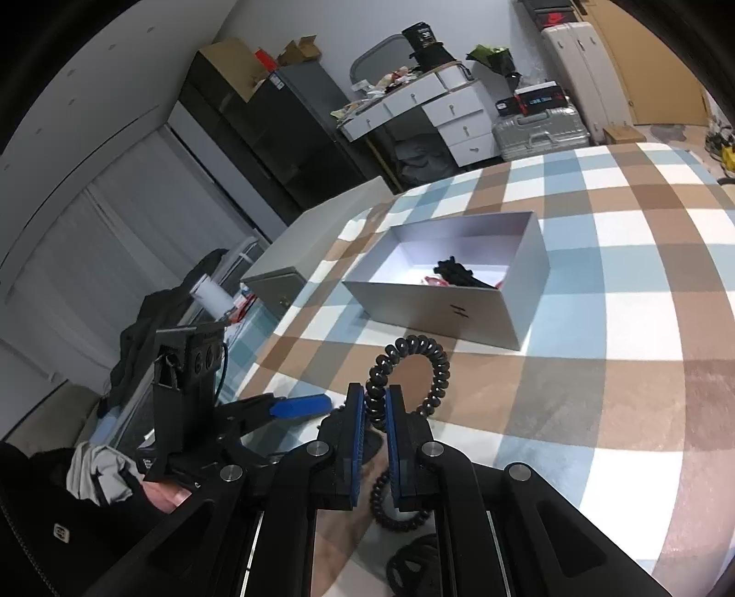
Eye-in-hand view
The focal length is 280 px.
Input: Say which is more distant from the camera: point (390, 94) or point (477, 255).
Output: point (390, 94)
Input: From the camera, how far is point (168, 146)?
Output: around 2.27 m
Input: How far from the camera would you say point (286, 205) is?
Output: around 2.61 m
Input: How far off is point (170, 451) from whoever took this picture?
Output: around 0.13 m
